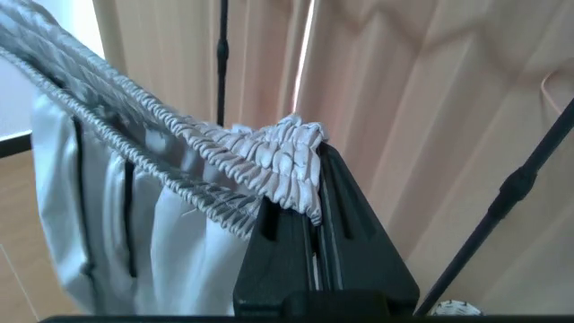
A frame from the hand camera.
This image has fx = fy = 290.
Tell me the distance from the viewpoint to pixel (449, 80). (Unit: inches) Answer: Roughly 24.7in
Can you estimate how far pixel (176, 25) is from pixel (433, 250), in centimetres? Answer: Roughly 107.8cm
